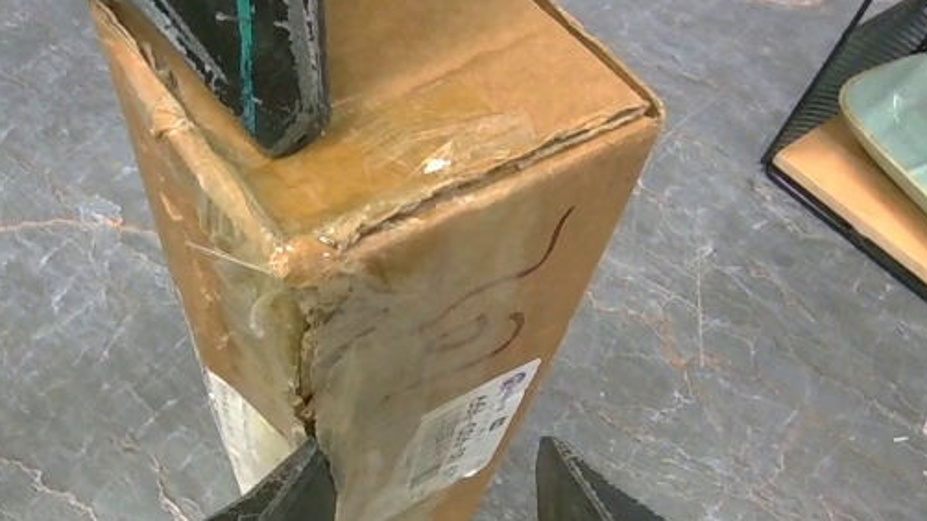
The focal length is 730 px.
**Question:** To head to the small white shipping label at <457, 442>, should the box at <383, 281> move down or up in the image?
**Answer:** Down

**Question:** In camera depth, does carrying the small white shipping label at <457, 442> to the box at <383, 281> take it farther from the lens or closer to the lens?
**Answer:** Closer

